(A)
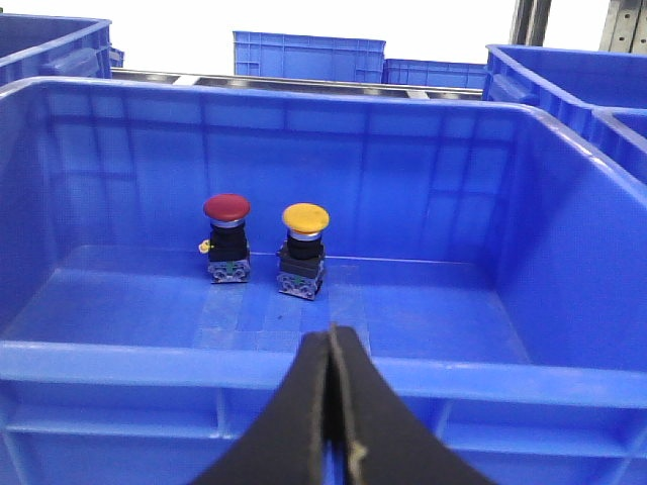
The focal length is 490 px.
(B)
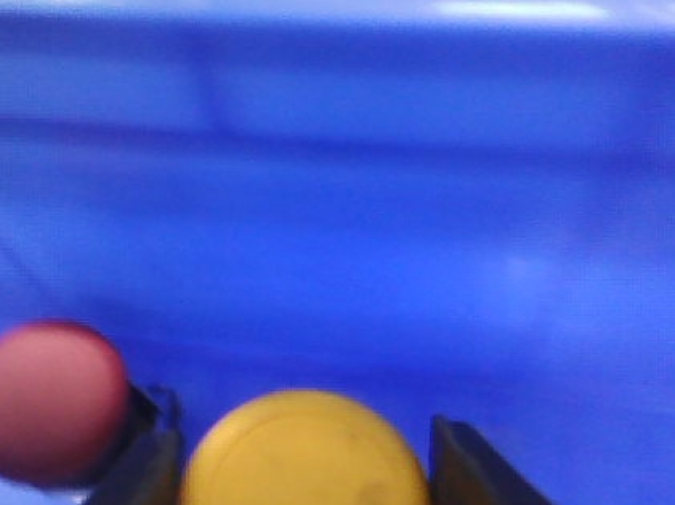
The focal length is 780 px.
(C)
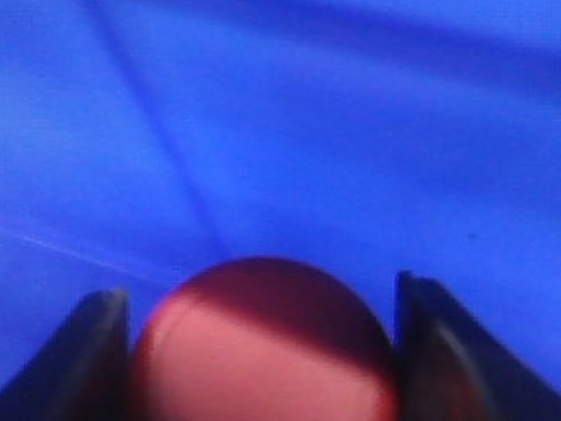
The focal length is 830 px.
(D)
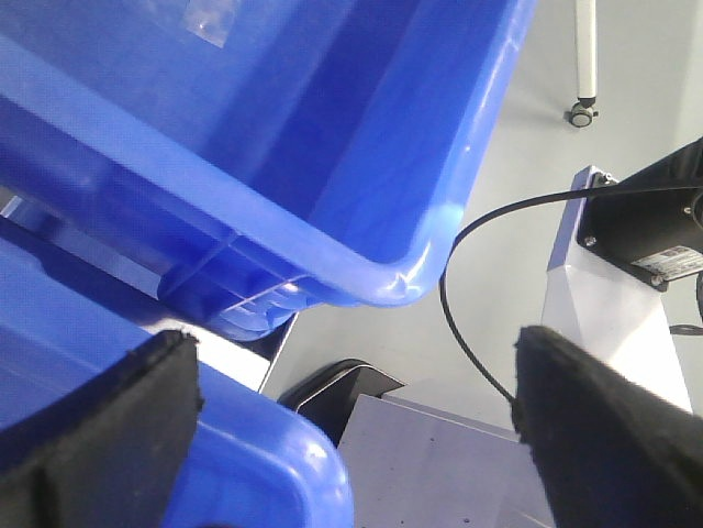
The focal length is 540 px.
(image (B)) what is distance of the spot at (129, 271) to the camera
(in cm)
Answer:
Looks like 19.8 centimetres.
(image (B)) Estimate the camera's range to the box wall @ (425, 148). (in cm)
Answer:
Looks like 13.7 centimetres.
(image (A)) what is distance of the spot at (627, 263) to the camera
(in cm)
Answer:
Maybe 27.7 centimetres.
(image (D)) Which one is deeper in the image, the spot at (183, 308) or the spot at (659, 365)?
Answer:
That would be the spot at (659, 365).
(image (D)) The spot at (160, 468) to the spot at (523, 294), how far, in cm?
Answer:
I get 154.4 centimetres.
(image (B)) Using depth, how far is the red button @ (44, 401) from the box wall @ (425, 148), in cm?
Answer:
10.4 centimetres or so.
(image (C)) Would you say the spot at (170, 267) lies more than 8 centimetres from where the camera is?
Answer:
Yes
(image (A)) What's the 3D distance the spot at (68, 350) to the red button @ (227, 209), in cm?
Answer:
Close to 26.3 centimetres.
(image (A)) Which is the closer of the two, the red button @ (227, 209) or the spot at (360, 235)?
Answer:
The red button @ (227, 209).
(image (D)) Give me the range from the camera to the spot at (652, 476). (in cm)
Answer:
The depth is 7.3 centimetres.
